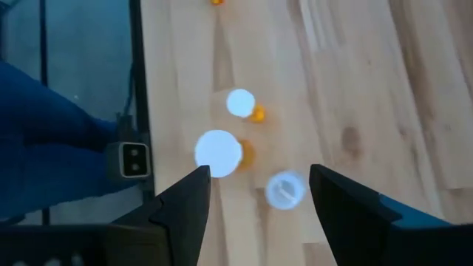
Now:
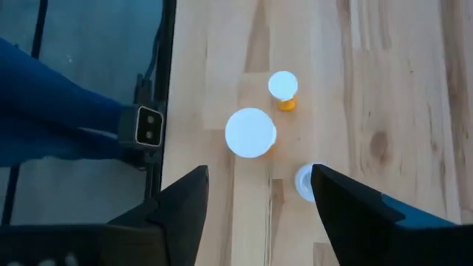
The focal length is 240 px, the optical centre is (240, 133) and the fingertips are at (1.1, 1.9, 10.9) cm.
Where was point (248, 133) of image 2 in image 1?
[215, 154]
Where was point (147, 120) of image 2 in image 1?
[131, 153]
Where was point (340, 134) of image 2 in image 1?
[310, 136]
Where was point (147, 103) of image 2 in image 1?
[130, 137]
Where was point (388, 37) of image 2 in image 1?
[341, 31]
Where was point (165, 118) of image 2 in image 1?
[150, 147]
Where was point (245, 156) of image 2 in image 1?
[217, 176]
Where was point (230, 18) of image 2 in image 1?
[193, 43]
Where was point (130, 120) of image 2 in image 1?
[115, 157]
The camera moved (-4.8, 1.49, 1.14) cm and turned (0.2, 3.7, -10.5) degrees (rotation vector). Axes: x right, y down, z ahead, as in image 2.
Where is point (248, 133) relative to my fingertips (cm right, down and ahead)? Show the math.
In image 1: (215, 154)
Lens distortion: small
Corrected for the turn = (215, 154) rotated by (-0.2, -3.7, 10.5) degrees = (196, 149)
Shift in x = 196 - 248 = -52 px
Pixels from centre = 196 - 240 = -44 px
Depth = (focal length * move right - pixels from centre * move ahead) / shift = (240 * (-4.8) - (-44) * 1.14) / (-52) = (-1152 - (-50.16)) / (-52) = -1101.84 / (-52) = 21.2 cm
Right of the camera = (x - centre x) * depth / focal length = (248 - 240) * 21.2 / 240 = 0.7 cm
Down from the camera = (y - centre y) * depth / focal length = (133 - 133) * 21.2 / 240 = 0.0 cm
From the fingertips = (right, down, depth) - fingertips = (0.7, 0.0, 21.2) - (1.1, 1.9, 10.9) = (-0.4, -1.9, 10.3) cm
Would the fingertips close on that exact spot? no
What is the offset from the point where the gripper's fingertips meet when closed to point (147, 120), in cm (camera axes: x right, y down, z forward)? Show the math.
In image 1: (131, 153)
Lens distortion: small
Corrected for the turn = (131, 153) rotated by (-0.2, -3.7, 10.5) degrees = (110, 132)
Shift in x = 110 - 147 = -37 px
Pixels from centre = 110 - 240 = -130 px
Depth = (focal length * move right - pixels from centre * move ahead) / shift = (240 * (-4.8) - (-130) * 1.14) / (-37) = (-1152 - (-148.2)) / (-37) = -1003.8 / (-37) = 27.1 cm
Right of the camera = (x - centre x) * depth / focal length = (147 - 240) * 27.1 / 240 = -10.5 cm
Down from the camera = (y - centre y) * depth / focal length = (120 - 133) * 27.1 / 240 = -1.5 cm
From the fingertips = (right, down, depth) - fingertips = (-10.5, -1.5, 27.1) - (1.1, 1.9, 10.9) = (-11.6, -3.4, 16.2) cm
Would the fingertips close on that exact spot? no
